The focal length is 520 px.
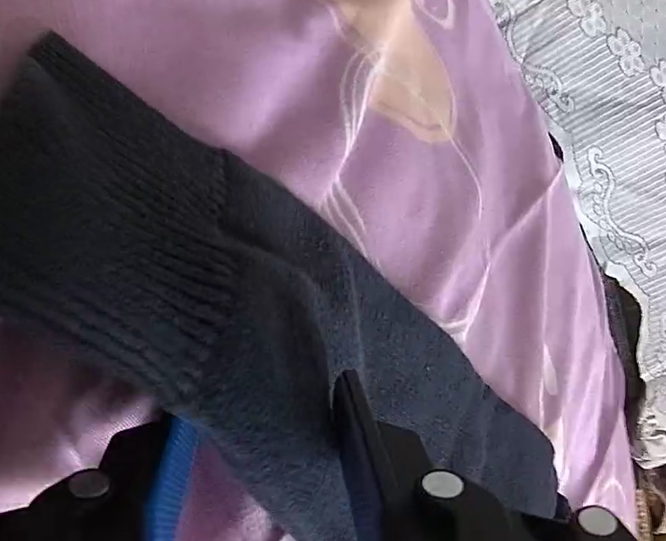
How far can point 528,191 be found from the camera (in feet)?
1.240

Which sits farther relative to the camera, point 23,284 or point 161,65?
point 161,65

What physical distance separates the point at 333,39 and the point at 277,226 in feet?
0.398

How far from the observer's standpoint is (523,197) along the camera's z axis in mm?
369

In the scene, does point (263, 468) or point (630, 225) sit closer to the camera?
point (263, 468)

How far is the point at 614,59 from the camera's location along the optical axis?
490mm

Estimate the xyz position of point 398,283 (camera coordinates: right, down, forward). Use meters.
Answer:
(0.025, 0.005, 0.202)

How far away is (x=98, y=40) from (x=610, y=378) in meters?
0.568

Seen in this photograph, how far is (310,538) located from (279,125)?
0.413 ft

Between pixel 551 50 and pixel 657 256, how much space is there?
10.91 inches

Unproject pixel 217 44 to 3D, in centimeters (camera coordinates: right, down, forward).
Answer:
(-3.7, -7.5, 15.8)

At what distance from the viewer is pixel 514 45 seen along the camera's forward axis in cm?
54.0

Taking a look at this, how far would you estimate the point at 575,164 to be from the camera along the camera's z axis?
0.561 m

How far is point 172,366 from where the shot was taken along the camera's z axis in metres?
0.096

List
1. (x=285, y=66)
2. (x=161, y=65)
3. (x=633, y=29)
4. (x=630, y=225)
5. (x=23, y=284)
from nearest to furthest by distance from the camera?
(x=23, y=284) → (x=161, y=65) → (x=285, y=66) → (x=633, y=29) → (x=630, y=225)

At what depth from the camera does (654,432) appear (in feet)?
1.999

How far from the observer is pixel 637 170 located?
529 millimetres

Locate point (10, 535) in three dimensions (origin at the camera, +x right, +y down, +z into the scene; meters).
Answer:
(-0.046, 0.040, 0.059)

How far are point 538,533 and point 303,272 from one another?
0.297ft

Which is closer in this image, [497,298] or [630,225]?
[497,298]

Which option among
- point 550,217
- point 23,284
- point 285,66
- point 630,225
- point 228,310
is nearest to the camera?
point 23,284

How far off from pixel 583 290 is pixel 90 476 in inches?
17.84

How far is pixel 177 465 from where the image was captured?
89 mm
